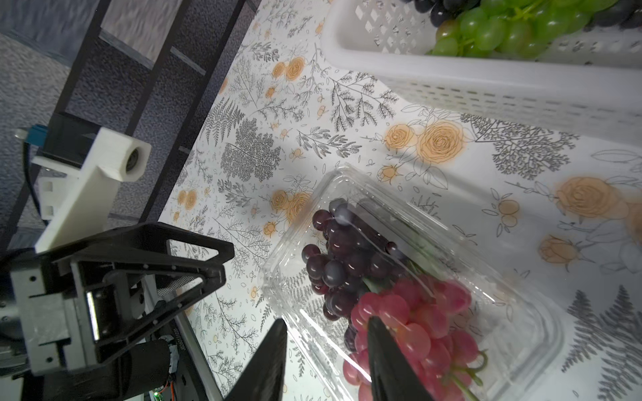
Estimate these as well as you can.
How far off are the gripper fingertips from the container at <509, 319>?
152mm
I need the approach-axis distance from the fingertips to the white perforated plastic basket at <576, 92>.
37mm
Gripper needs to face the white perforated plastic basket. What's the shift across and up/down?
100mm right; 84mm up
